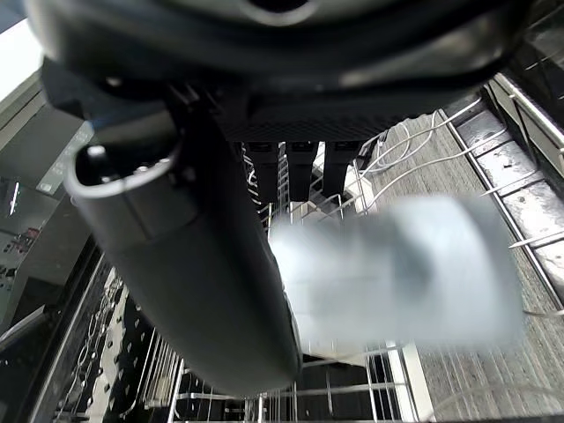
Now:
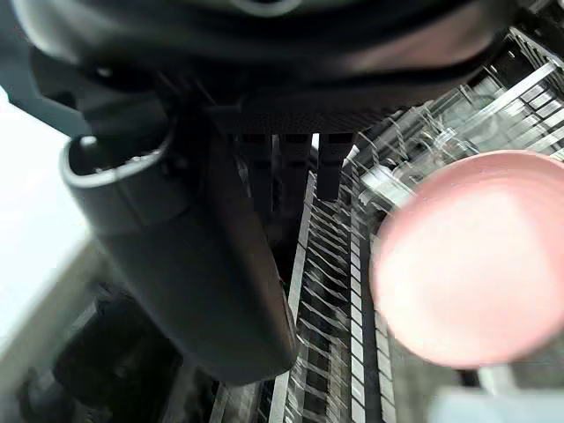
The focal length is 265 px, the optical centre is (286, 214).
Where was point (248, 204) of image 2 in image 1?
on the gripper
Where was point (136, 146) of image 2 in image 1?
on the gripper
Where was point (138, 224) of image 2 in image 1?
on the gripper
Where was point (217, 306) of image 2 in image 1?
on the gripper
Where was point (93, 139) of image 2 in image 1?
on the gripper
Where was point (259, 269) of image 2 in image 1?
on the gripper
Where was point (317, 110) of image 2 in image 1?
on the gripper
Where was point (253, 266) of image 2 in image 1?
on the gripper
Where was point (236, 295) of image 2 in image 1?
on the gripper
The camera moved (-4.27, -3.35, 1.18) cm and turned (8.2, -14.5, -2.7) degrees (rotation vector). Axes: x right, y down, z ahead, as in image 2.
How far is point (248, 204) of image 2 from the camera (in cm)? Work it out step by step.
Same point in image 1: it moves with the camera, so can't triangulate
Estimated depth ≈ 6.5 cm
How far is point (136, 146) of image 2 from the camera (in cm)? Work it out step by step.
Same point in image 1: it moves with the camera, so can't triangulate
Estimated depth ≈ 4.7 cm
